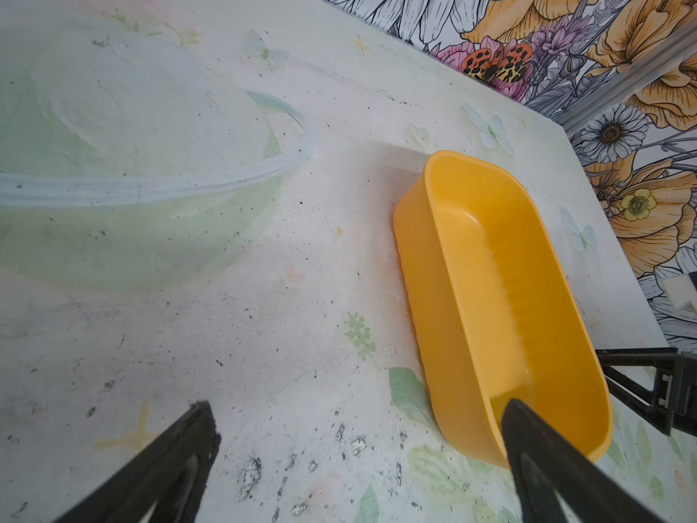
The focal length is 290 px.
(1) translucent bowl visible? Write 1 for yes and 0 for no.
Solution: 1
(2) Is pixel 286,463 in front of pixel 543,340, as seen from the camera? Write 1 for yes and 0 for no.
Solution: 1
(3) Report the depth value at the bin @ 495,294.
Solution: 32.0 centimetres
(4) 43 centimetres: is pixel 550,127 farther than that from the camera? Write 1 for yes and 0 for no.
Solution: 1
